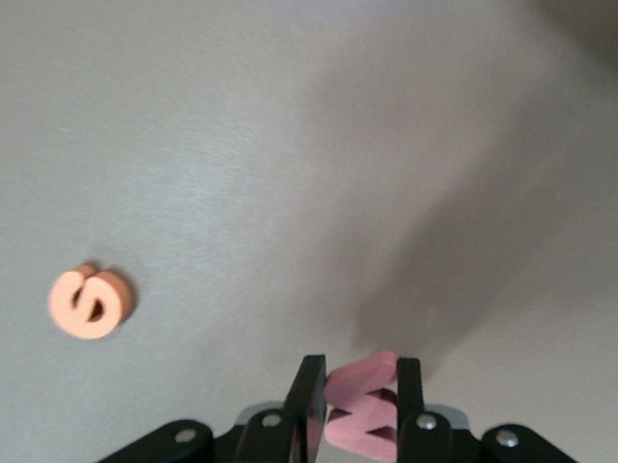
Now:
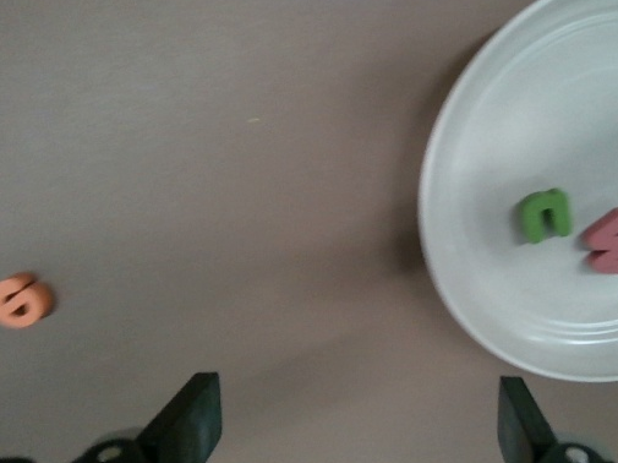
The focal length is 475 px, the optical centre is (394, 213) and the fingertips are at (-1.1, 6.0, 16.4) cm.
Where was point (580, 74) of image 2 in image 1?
out of view
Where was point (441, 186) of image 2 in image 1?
out of view
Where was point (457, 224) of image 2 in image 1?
out of view
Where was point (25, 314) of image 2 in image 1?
[104, 313]
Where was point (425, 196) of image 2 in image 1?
out of view
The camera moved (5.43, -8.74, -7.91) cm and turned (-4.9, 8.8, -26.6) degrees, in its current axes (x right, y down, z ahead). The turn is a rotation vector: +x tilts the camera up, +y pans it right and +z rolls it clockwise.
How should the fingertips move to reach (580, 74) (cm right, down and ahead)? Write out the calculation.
Match in image 1: out of view, so can't triangulate
Estimated depth ~ 21.7 cm
Right of the camera = (x - centre x) * depth / focal length = (580 - 394) * 21.7 / 475 = 8.5 cm
Down from the camera = (y - centre y) * depth / focal length = (74 - 213) * 21.7 / 475 = -6.4 cm
From the fingertips = (right, down, depth) - fingertips = (8.5, -6.4, 21.7) - (-1.1, 6.0, 16.4) = (9.6, -12.4, 5.3) cm
Would closing now pinch that exact spot? no
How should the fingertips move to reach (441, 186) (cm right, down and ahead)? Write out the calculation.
Match in image 1: out of view, so can't triangulate
Estimated depth ~ 21.8 cm
Right of the camera = (x - centre x) * depth / focal length = (441 - 394) * 21.8 / 475 = 2.2 cm
Down from the camera = (y - centre y) * depth / focal length = (186 - 213) * 21.8 / 475 = -1.2 cm
From the fingertips = (right, down, depth) - fingertips = (2.2, -1.2, 21.8) - (-1.1, 6.0, 16.4) = (3.3, -7.2, 5.4) cm
Would closing now pinch that exact spot? no
